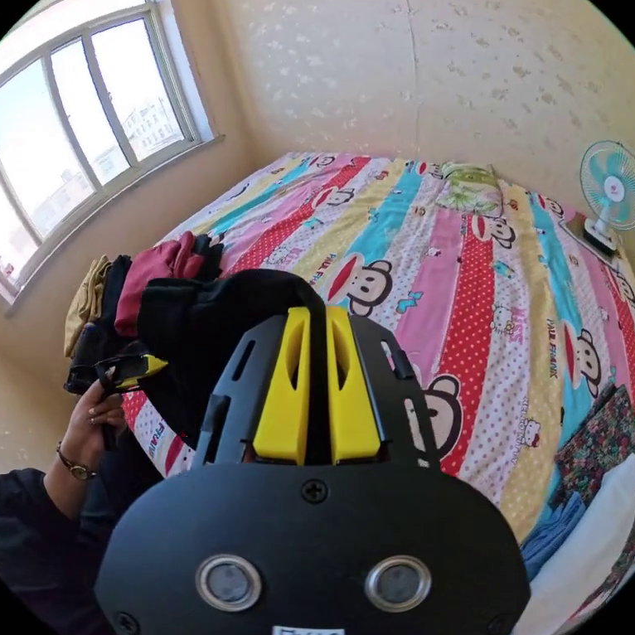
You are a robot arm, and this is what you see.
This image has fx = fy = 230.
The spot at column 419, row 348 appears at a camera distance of 43.0cm.
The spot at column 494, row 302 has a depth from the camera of 45.1cm.
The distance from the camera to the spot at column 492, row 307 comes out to 44.4cm.
